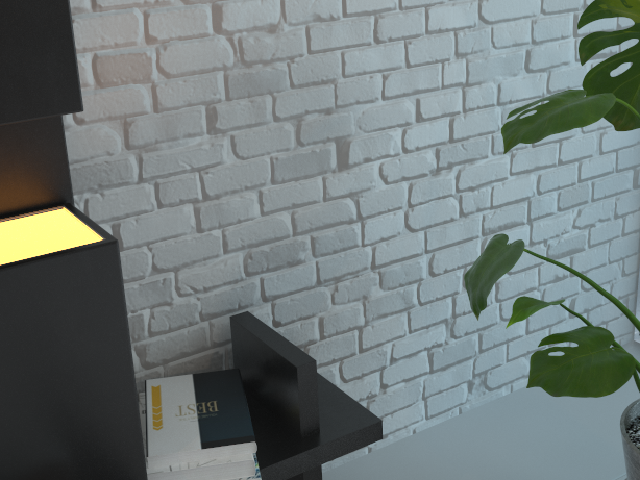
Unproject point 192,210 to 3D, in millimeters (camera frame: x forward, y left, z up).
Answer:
(1694, 235, 54)

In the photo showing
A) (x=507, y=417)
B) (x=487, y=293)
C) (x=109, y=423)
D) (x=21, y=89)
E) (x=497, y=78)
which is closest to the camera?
(x=21, y=89)

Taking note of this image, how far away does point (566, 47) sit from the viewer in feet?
6.91

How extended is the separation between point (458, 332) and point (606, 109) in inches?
38.9

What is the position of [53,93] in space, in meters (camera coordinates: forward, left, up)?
(1.30, 0.38, 0.21)

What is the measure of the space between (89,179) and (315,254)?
1.69 feet

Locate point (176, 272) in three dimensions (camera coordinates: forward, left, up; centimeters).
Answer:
(171, 27, -6)

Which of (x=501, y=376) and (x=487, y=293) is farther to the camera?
(x=501, y=376)

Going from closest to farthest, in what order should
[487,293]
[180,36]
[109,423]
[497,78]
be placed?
[109,423] → [487,293] → [180,36] → [497,78]

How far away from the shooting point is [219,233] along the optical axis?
1.74m

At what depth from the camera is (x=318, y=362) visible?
1.97 metres

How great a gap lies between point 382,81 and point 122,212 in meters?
0.59

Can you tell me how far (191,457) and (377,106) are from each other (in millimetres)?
787

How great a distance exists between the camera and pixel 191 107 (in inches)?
64.3

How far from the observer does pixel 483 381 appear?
2275mm

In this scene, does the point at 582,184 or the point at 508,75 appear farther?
the point at 582,184

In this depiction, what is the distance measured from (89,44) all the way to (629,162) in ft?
4.75

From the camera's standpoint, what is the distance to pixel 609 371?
160 centimetres

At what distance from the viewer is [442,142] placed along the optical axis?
6.51 feet

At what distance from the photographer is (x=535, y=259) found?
2.25 metres

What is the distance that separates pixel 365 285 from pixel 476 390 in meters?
0.49

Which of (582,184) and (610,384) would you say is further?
(582,184)

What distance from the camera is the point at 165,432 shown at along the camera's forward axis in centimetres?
156
